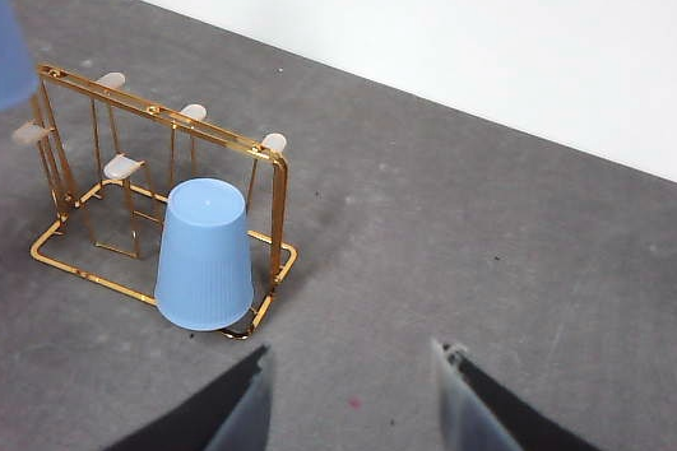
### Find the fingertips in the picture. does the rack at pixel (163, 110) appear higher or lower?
higher

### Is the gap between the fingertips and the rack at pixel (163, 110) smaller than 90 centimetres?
yes

